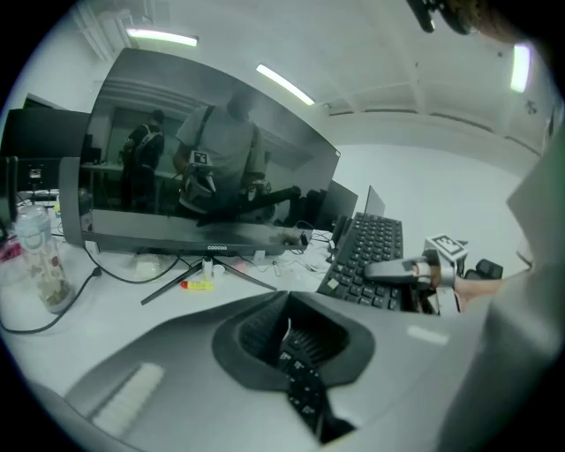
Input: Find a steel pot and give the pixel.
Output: I can't answer that: there isn't a steel pot in the photo.
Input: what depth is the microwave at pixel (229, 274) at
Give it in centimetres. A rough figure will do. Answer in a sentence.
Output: I can't answer that: there isn't a microwave in the photo.
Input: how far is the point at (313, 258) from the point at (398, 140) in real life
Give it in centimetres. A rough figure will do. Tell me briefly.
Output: Approximately 281 centimeters.
